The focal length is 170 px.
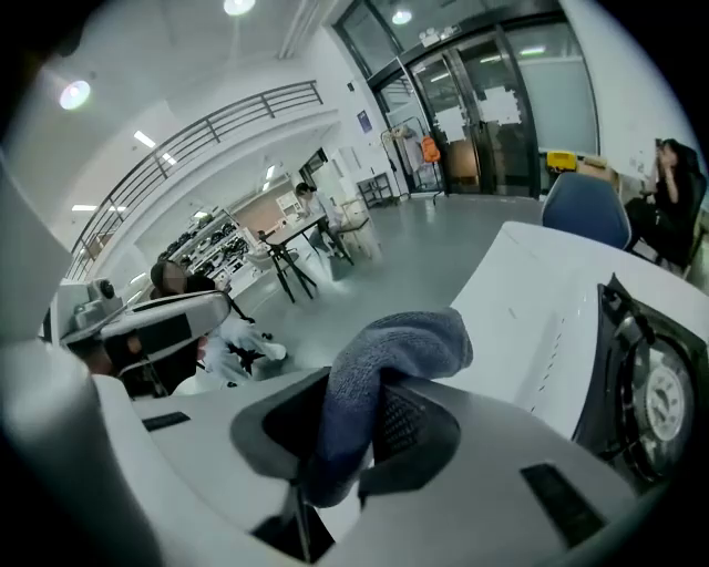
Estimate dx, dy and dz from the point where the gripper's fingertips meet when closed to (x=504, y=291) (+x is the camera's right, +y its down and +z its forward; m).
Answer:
(0.272, -0.044, 0.120)

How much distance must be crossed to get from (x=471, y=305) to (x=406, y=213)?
304.3 centimetres

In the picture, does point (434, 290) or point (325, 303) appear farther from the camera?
point (325, 303)

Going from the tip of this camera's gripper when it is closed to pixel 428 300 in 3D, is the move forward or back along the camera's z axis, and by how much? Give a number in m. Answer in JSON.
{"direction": "forward", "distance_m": 1.171}

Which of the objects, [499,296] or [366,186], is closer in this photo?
[499,296]

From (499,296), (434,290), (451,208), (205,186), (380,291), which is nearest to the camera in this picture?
(499,296)

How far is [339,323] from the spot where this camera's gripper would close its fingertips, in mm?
1382

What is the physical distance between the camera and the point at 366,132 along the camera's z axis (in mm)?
2798

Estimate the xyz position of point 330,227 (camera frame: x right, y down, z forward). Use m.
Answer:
(-0.261, -0.812, 2.216)

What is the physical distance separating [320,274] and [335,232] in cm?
61.5

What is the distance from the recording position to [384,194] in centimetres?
360.9

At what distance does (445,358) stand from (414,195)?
13.528 feet

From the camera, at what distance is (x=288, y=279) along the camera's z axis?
8.762ft

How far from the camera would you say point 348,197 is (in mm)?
4127

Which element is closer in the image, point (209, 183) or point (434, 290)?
point (434, 290)

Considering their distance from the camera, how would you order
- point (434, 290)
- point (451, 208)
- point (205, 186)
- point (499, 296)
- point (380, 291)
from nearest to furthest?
point (499, 296)
point (434, 290)
point (380, 291)
point (451, 208)
point (205, 186)

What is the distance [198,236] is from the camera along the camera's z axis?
2691 millimetres

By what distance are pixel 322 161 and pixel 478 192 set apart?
4.573 m

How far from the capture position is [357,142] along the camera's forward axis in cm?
315.2

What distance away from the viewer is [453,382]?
0.176m

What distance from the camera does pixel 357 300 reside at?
5.262 feet

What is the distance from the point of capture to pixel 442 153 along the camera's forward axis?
90.22 inches

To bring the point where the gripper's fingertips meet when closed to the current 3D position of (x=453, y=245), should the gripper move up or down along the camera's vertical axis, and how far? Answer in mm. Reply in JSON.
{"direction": "up", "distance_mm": 509}

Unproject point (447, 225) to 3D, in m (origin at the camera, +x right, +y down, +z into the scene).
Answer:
(1.302, -0.822, 1.986)

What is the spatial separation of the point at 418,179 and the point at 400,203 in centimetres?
75.8

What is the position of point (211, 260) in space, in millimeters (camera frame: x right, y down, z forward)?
(-2941, -551, 2940)

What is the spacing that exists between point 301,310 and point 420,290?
126.1 centimetres
